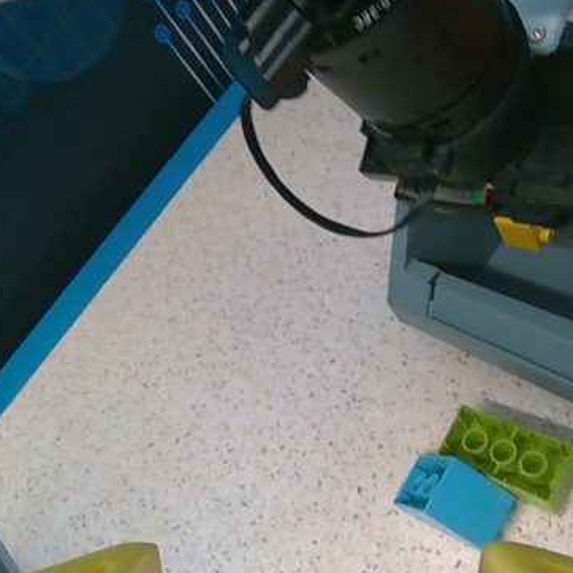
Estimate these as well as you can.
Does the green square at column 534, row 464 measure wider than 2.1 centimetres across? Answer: yes
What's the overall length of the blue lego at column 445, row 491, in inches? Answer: around 2.3 inches
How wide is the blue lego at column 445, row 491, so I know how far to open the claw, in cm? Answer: around 3.2 centimetres
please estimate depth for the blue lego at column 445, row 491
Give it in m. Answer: around 0.301 metres
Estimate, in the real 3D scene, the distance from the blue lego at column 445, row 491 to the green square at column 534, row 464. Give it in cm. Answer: around 4.8 centimetres
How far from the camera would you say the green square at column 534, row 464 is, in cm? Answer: around 30.9 centimetres
